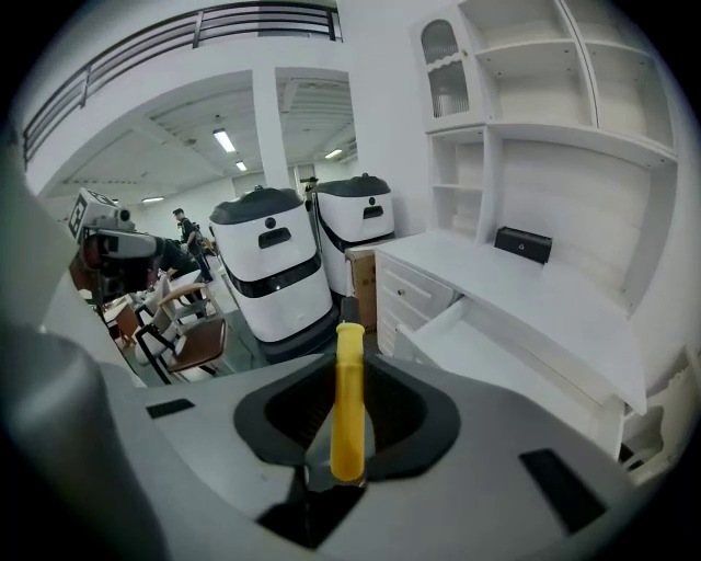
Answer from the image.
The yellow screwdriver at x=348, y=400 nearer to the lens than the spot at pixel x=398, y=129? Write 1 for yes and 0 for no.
1
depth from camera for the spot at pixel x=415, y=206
around 111.7 centimeters
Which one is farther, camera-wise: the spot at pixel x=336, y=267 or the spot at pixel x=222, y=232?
the spot at pixel x=336, y=267
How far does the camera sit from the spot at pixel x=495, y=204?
around 56.7 centimeters
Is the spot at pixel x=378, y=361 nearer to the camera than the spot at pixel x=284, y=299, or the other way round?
the spot at pixel x=378, y=361
